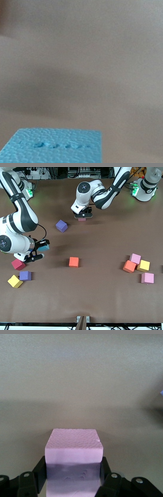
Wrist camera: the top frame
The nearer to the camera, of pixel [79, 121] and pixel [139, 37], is pixel [139, 37].
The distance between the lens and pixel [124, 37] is 27 cm.
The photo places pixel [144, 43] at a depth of 27 cm.
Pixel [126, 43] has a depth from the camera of 27 cm.
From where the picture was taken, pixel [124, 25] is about 26 cm away.
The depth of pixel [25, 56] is 30 cm.
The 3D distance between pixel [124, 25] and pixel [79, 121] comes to 14 cm.
